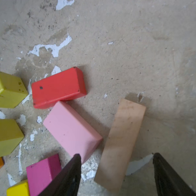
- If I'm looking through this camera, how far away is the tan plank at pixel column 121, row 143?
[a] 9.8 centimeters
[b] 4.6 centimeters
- a
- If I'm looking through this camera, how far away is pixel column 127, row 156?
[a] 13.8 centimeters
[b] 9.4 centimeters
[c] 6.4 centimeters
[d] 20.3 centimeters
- b
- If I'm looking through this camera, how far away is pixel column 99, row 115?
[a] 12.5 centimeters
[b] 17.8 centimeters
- a
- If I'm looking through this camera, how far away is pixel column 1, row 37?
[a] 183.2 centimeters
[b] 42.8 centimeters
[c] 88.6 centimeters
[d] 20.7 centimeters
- d
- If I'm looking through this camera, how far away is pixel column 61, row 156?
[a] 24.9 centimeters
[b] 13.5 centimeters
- b
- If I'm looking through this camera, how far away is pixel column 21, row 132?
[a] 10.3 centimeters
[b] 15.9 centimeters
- b
